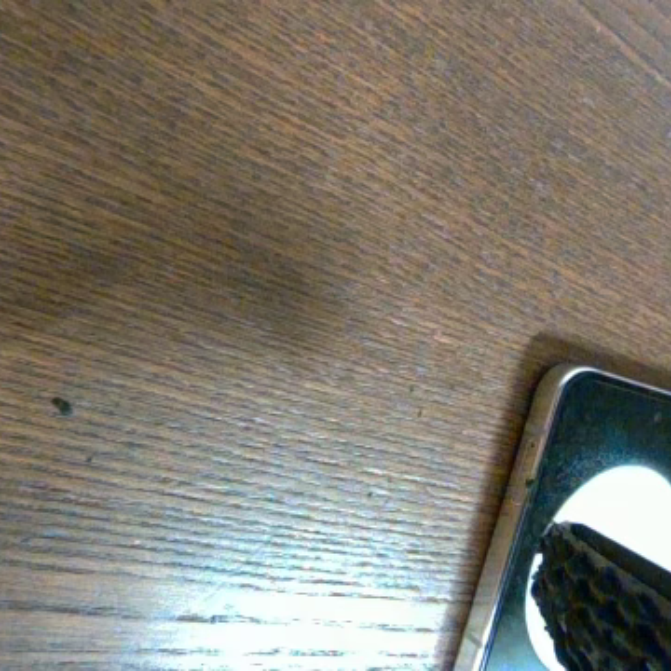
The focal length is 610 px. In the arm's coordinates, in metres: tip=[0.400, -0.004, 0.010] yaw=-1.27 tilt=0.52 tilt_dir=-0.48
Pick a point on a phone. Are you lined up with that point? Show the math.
Phone: at (629, 448)
Going straight down, the gripper lands at: (221, 501)
Gap right in the image ≈ 0.102 m
Gap up in the image ≈ 0.002 m
Image right, in the arm's axes = (cos(yaw), sin(yaw)) = (cos(-1.27), sin(-1.27)) = (0.296, -0.955)
Image up, in the arm's axes = (-sin(yaw), cos(yaw)) = (0.955, 0.296)
Move = gap right × image right + gap up × image up = 0.102 × (0.296, -0.955) + 0.002 × (0.955, 0.296) = (0.032, -0.097) m
Target = tip + move = (0.400, -0.004) + (0.032, -0.097) = (0.432, -0.101) m
Distance to move = √(0.032² + (-0.097)²) = 0.102 m
Lined up (within 0.02 m)? 0.102 ≥ 0.02, so no
